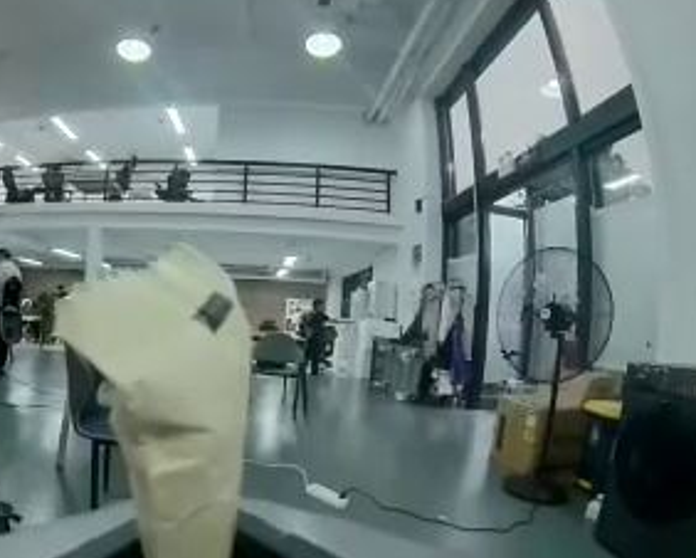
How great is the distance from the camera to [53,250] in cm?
581.8

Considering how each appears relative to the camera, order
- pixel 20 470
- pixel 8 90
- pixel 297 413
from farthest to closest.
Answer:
pixel 8 90
pixel 297 413
pixel 20 470

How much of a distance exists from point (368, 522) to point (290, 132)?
20.101 feet

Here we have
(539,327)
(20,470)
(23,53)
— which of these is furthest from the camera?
(23,53)

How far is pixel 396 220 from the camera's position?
6.233 m

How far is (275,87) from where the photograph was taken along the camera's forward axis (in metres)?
6.085

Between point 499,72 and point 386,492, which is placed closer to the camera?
point 386,492

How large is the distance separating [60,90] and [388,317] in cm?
736.0

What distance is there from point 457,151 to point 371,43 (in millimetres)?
2138

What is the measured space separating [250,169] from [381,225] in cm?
235.3

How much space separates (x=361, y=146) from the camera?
259.04 inches

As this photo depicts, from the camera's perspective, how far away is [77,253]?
600.4 centimetres

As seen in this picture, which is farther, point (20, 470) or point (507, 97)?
point (507, 97)

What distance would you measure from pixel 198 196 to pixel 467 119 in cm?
434.3

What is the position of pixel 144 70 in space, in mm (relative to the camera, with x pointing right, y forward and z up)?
(-3286, 5540, 3874)

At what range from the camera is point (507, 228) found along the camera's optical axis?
454.4 centimetres

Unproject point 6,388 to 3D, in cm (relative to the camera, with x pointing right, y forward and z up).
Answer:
(-303.2, 231.1, -99.9)

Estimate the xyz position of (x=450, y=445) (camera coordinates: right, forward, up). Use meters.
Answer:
(0.870, 2.934, -1.276)

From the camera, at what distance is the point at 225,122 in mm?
6195

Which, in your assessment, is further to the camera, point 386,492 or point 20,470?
point 386,492

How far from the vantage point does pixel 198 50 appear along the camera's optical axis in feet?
18.330

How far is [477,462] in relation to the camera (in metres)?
2.564

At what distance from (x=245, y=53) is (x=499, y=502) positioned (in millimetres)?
6828
